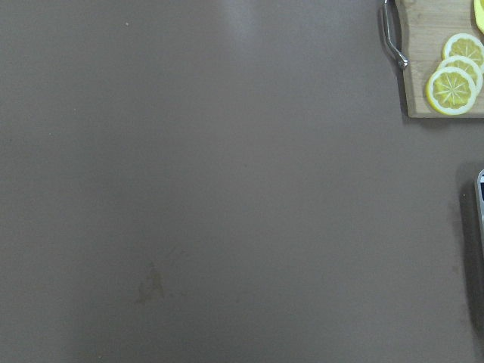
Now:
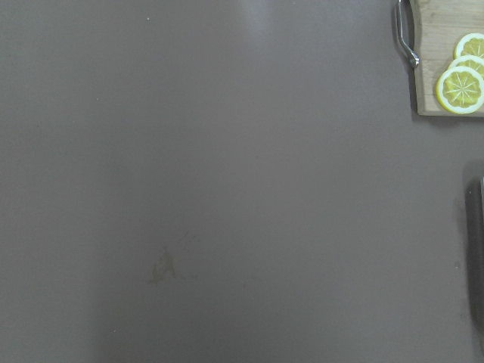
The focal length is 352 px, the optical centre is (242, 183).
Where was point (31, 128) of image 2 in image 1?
[4, 141]
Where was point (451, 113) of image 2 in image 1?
[441, 115]
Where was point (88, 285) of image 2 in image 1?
[69, 308]
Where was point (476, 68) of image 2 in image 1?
[465, 68]
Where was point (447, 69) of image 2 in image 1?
[436, 70]
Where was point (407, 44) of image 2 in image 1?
[394, 46]
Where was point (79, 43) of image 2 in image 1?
[54, 50]
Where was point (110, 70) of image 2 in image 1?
[88, 78]
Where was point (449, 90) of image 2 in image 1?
[439, 91]
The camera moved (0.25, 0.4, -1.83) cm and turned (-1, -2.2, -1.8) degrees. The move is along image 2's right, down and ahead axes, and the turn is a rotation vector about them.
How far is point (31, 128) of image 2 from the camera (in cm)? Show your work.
In image 1: (4, 141)
Lens distortion: small
Without the rotation = (4, 141) rotated by (1, 2.2, 1.8) degrees = (24, 129)
Parallax in x = 24 - 31 = -7 px, too small to triangulate
Depth by eye ≈ 39.7 cm
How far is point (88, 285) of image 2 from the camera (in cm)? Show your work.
In image 1: (69, 308)
Lens distortion: small
Without the rotation = (69, 308) rotated by (1, 2.2, 1.8) degrees = (83, 294)
Parallax in y = 294 - 285 = 9 px, too small to triangulate
Depth by eye ≈ 37.9 cm
